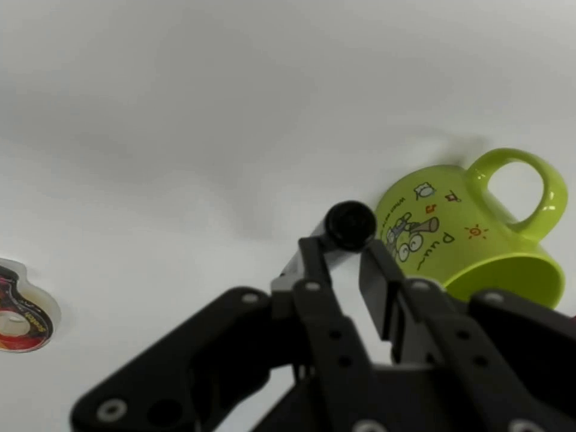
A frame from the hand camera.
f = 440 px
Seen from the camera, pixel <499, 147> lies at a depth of 31.8 cm.
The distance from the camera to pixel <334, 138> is 29.4 cm.
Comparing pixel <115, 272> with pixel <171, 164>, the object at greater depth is pixel <115, 272>.
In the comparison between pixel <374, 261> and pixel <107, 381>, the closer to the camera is pixel <107, 381>.
